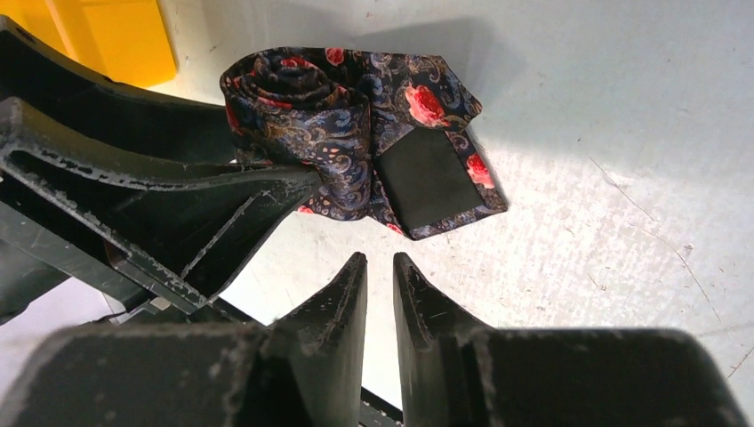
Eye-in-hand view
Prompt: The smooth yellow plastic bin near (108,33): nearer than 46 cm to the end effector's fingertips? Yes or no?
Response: yes

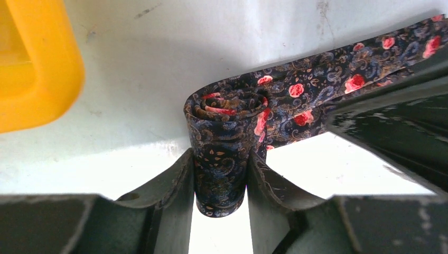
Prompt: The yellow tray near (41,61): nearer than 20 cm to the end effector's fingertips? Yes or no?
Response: yes

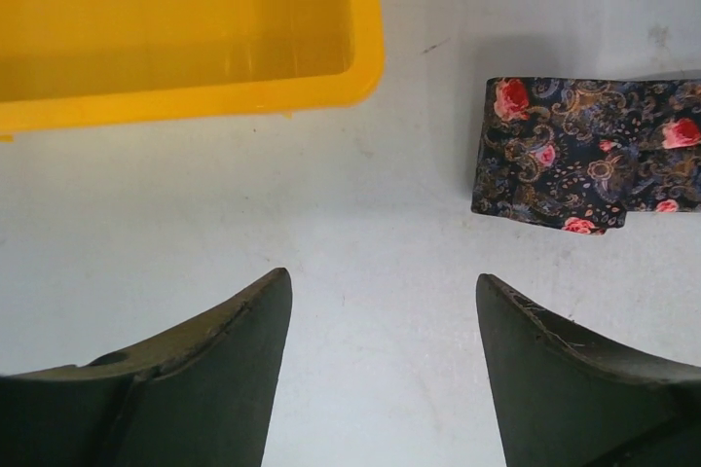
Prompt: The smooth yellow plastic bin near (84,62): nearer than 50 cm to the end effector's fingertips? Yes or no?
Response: yes

